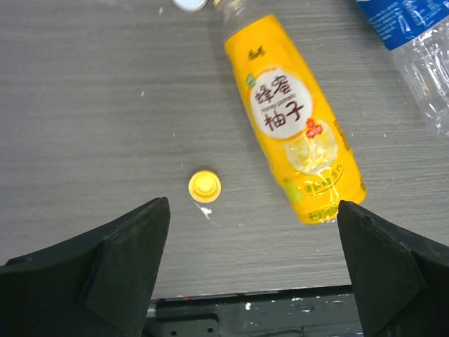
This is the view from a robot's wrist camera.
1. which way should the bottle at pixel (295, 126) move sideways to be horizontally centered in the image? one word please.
left
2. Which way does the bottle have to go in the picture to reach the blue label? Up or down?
up
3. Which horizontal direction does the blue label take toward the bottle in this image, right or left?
left
